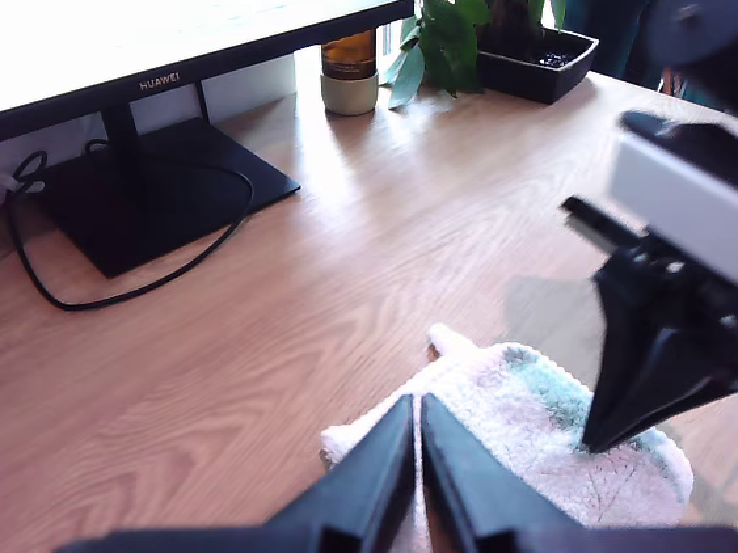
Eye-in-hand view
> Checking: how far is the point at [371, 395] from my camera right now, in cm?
36.6 cm
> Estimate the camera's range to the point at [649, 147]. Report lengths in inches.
7.4 in
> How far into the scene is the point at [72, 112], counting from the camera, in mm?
411 mm
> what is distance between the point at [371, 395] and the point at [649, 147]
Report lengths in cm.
23.0 cm
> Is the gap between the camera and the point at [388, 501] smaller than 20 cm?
yep
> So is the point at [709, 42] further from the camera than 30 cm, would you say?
nope
